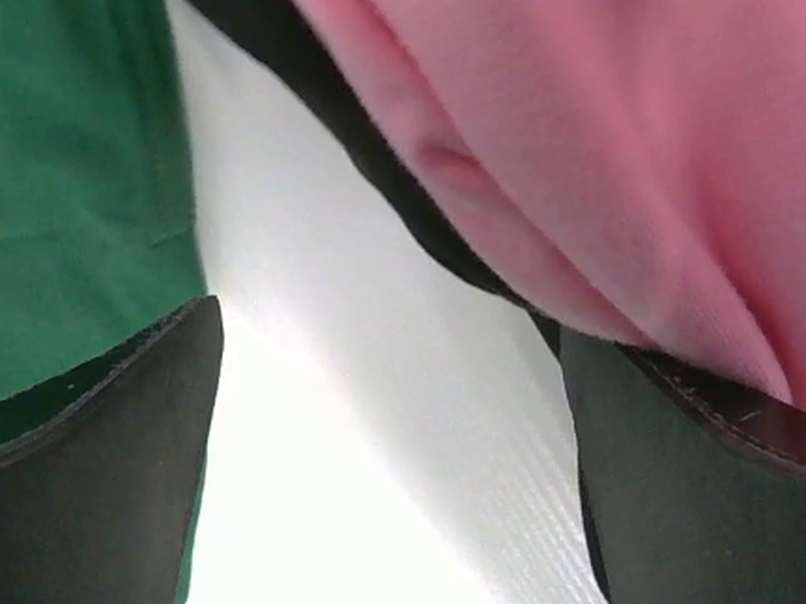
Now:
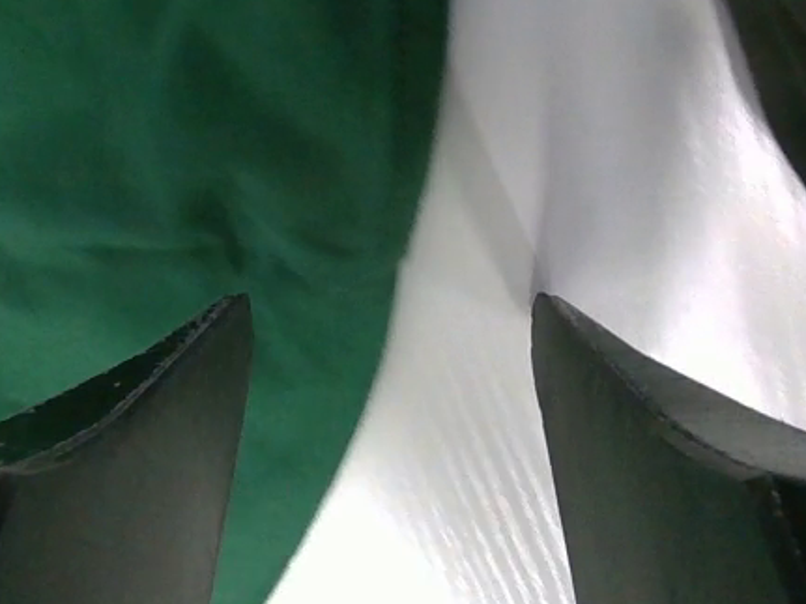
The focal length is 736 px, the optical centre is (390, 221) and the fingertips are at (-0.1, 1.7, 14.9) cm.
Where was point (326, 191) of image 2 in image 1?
[113, 175]
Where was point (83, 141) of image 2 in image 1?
out of view
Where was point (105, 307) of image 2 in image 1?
out of view
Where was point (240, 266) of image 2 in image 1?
[78, 242]
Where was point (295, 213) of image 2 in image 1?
[98, 196]
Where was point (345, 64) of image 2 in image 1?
[98, 79]
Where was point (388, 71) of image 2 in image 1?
[126, 79]
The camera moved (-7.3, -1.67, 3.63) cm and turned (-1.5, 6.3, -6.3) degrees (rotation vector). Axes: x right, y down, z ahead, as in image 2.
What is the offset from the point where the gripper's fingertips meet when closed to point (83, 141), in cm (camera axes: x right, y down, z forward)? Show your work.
In image 1: out of view, so can't triangulate
Depth by eye ≈ 16.0 cm
Right of the camera = (x - centre x) · depth / focal length = (83 - 390) · 16.0 / 736 = -6.7 cm
Down from the camera = (y - centre y) · depth / focal length = (141 - 221) · 16.0 / 736 = -1.7 cm
From the fingertips = (right, down, depth) - fingertips = (-6.7, -1.7, 16.0) - (-0.1, 1.7, 14.9) = (-6.6, -3.4, 1.1) cm
Is that point where the fingertips would close? no
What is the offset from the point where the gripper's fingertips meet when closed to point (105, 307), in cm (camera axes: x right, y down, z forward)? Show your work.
In image 1: out of view, so can't triangulate
Depth by eye ≈ 17.9 cm
Right of the camera = (x - centre x) · depth / focal length = (105 - 390) · 17.9 / 736 = -6.9 cm
Down from the camera = (y - centre y) · depth / focal length = (307 - 221) · 17.9 / 736 = 2.1 cm
From the fingertips = (right, down, depth) - fingertips = (-6.9, 2.1, 17.9) - (-0.1, 1.7, 14.9) = (-6.8, 0.4, 3.0) cm
Is that point where the fingertips would close? no
